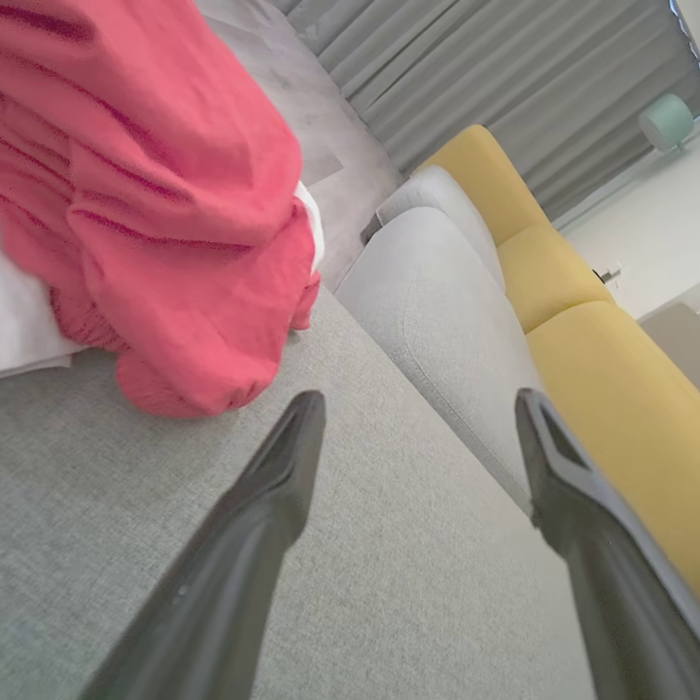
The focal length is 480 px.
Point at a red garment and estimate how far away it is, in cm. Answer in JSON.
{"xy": [114, 129], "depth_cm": 13.7}
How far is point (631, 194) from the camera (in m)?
3.105
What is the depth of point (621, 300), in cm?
213.9
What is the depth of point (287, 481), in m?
0.080
